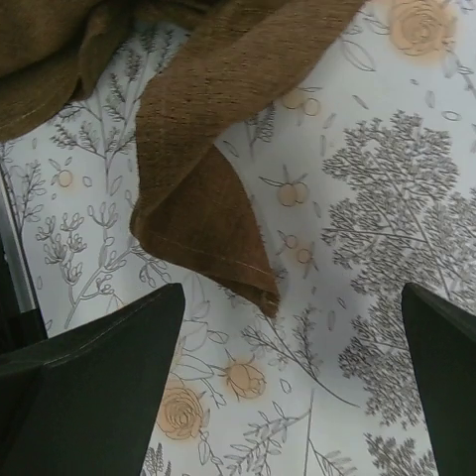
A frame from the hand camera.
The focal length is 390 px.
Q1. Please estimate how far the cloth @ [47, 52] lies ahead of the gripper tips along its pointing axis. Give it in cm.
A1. Approx. 10.8 cm.

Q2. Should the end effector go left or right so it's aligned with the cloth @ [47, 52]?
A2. Left.

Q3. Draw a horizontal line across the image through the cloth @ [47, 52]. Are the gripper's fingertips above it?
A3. No.

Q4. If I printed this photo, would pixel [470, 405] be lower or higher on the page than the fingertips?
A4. Lower.

